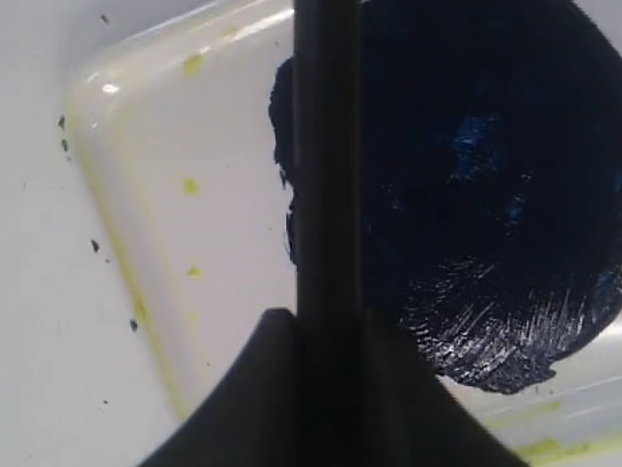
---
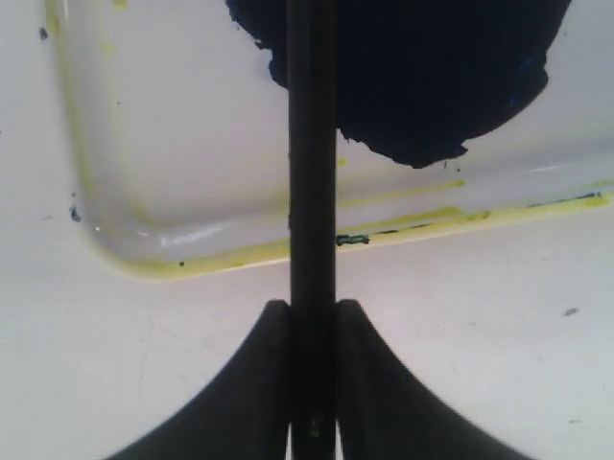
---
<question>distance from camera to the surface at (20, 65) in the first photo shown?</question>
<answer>27 cm</answer>
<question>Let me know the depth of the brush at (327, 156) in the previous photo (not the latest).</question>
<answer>10 cm</answer>
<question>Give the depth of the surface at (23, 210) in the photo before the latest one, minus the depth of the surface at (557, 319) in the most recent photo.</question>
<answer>10 cm</answer>
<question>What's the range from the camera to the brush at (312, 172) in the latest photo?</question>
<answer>10 cm</answer>
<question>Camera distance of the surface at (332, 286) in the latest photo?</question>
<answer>10 cm</answer>
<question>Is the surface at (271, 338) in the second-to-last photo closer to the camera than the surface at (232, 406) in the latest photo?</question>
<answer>no</answer>
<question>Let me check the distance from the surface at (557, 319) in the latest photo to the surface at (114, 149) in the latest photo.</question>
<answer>18 cm</answer>
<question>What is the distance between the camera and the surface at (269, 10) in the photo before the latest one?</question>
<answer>24 cm</answer>
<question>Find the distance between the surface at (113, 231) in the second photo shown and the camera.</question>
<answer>18 cm</answer>
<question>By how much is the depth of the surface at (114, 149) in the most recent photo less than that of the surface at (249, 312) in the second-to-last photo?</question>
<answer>8 cm</answer>
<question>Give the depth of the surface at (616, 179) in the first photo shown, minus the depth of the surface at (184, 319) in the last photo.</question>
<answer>4 cm</answer>
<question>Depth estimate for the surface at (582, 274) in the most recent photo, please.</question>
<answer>17 cm</answer>
